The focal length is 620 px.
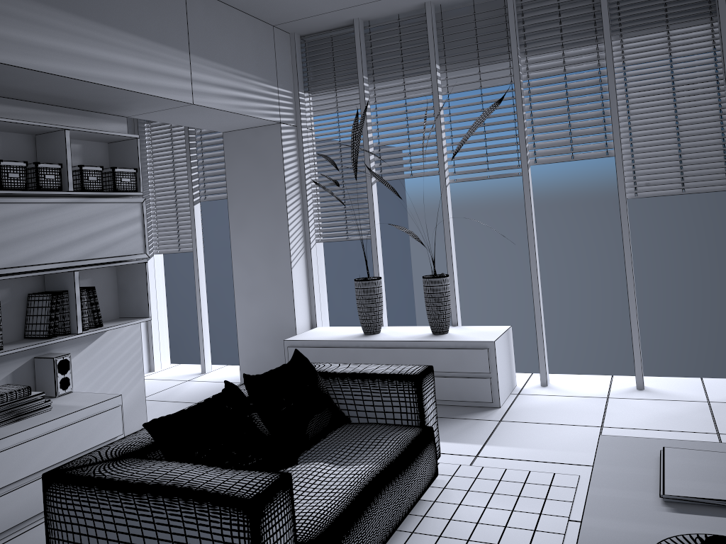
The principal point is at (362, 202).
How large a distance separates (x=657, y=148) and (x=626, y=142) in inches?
8.3

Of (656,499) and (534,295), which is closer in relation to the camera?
(656,499)

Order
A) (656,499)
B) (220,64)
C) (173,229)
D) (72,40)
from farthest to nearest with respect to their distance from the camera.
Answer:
(173,229)
(220,64)
(72,40)
(656,499)

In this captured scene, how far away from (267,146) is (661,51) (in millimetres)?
3134

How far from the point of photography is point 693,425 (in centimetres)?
361

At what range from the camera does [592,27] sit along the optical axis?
4622mm

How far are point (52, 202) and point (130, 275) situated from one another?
0.88m

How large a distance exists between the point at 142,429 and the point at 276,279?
2784 mm

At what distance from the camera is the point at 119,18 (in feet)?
12.2

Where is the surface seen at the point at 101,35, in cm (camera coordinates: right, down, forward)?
(-150, -96, 359)

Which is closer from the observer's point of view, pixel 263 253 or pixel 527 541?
pixel 527 541

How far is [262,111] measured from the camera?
506 cm

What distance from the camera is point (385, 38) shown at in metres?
5.30

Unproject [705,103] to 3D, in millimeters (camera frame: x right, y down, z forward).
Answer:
(2363, -683, 4317)

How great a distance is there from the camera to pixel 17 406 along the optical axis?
3181mm

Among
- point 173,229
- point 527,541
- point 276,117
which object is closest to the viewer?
point 527,541

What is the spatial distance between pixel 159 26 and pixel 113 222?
4.26 feet

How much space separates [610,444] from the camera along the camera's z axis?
2409 mm

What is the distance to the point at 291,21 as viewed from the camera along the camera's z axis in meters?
5.25

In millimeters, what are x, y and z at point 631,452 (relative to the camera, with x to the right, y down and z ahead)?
(996, 927, 2318)

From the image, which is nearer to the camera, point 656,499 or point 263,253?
point 656,499

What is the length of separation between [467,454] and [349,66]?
11.6 feet

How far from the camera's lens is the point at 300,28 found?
5454 millimetres
